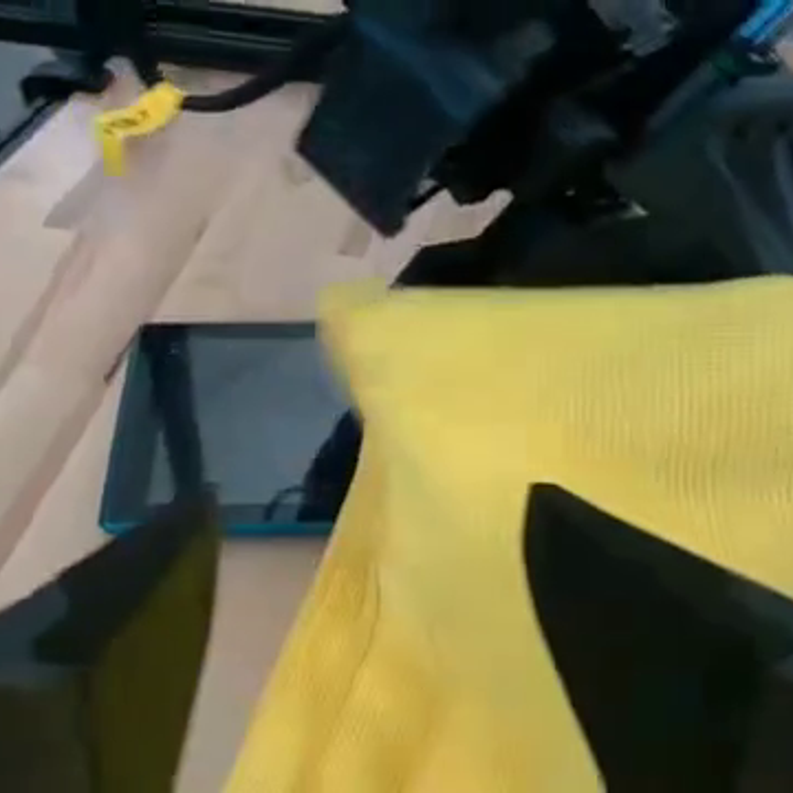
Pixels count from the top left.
Q1. How much more must the gripper move forward for its fingers to be level with the tablet at pixel (x=234, y=426)? I need it in meters.
A1. roughly 0.173 meters

Q2. Does the tablet at pixel (x=234, y=426) sit on the left-hand side of the gripper in this picture? (yes/no)
A2. yes

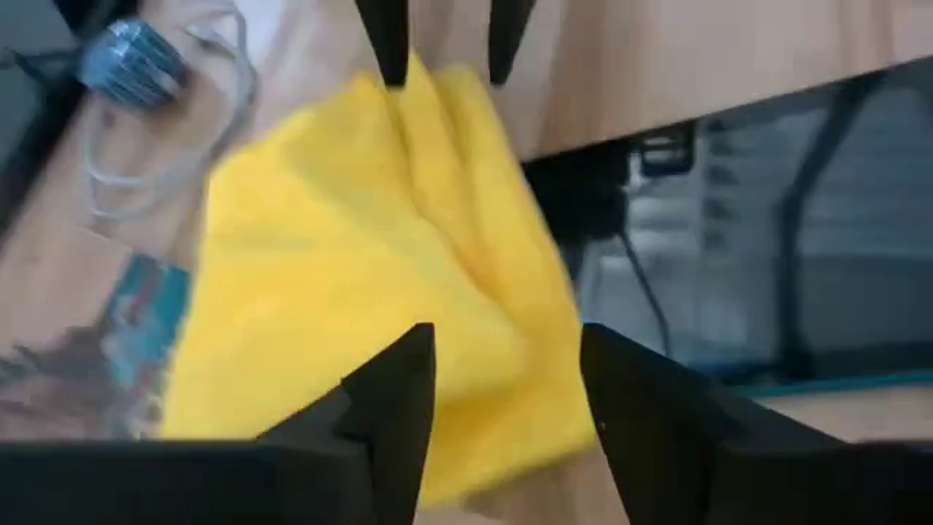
Q3. How much more must the gripper move forward for its fingers to be level with the yellow cloth at pixel (x=376, y=234)? I need it in meters.
A3. roughly 0.089 meters

Q4. Does the yellow cloth at pixel (x=376, y=234) sit on the left-hand side of the gripper in this picture? (yes/no)
A4. yes

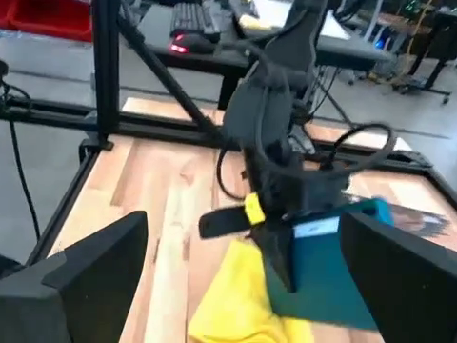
Q5. How much more must the gripper move forward for its fingers to be level with the yellow cloth at pixel (x=234, y=318)? I need it in meters.
A5. roughly 0.192 meters

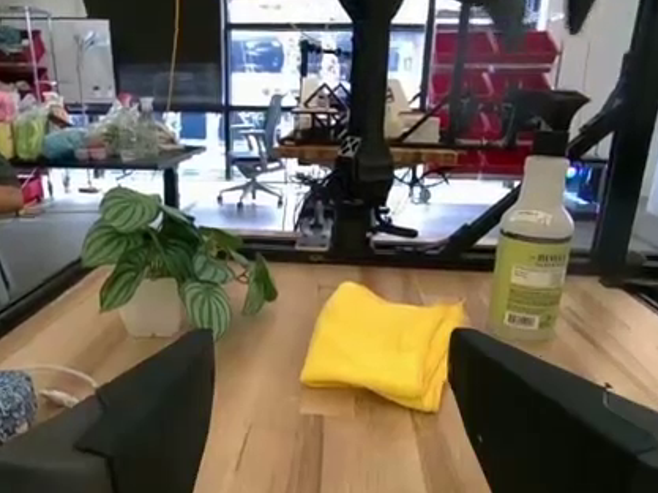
Q6. How much more must the gripper move forward for its fingers to be level with the bottle at pixel (x=537, y=225)? I need it in meters.
A6. roughly 0.344 meters

